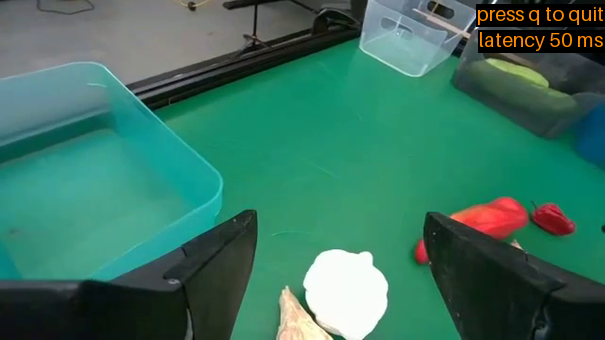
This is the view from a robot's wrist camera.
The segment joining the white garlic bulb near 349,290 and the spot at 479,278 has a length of 135 millimetres.
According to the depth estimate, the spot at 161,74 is 1760 millimetres from the camera.
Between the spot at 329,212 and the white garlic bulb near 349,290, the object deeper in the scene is the spot at 329,212.
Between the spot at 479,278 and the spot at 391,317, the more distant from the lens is the spot at 391,317.
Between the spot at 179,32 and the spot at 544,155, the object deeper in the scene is the spot at 179,32.
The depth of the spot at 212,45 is 2100 millimetres.
